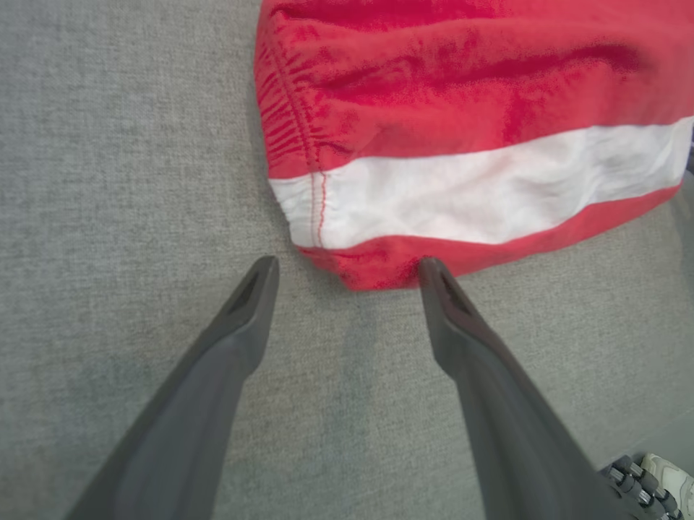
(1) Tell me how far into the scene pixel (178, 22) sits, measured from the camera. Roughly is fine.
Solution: 12 cm.
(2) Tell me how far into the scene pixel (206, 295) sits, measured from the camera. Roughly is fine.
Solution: 11 cm.
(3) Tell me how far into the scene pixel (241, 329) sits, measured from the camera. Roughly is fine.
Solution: 8 cm.
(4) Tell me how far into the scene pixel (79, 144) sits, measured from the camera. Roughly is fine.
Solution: 10 cm.
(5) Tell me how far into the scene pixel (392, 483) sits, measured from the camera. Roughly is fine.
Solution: 13 cm.
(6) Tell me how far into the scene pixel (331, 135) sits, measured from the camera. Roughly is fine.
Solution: 10 cm.
